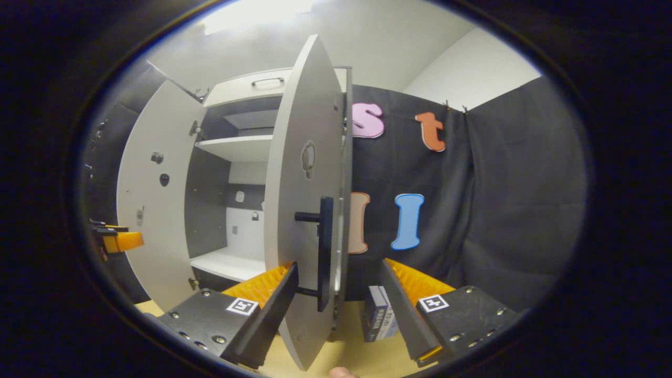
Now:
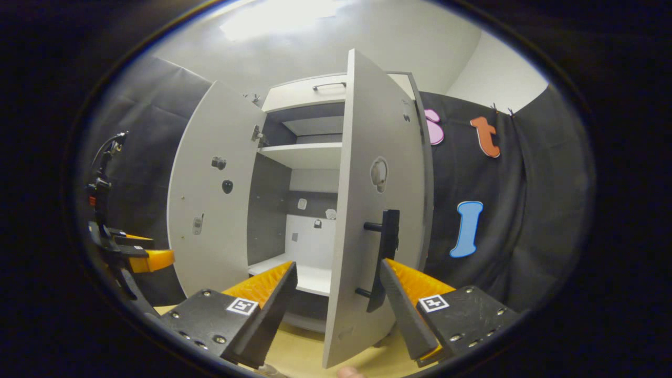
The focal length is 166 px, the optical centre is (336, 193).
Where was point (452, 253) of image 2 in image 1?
[394, 245]
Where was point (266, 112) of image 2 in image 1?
[207, 107]
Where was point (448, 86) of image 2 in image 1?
[406, 84]
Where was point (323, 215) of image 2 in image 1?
[259, 207]
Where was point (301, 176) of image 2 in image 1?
[239, 168]
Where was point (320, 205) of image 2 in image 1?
[257, 197]
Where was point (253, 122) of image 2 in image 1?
[192, 117]
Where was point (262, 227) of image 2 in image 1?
[199, 220]
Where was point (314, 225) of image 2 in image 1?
[252, 217]
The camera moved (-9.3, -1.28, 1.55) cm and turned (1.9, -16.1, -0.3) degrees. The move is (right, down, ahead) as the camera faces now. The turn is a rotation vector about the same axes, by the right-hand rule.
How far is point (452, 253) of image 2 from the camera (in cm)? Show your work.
Match in image 1: (394, 245)
Lens distortion: too large to triangulate
Estimated depth ≈ 64.2 cm
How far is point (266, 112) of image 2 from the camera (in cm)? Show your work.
Match in image 1: (207, 107)
Lens distortion: too large to triangulate
Estimated depth ≈ 52.6 cm
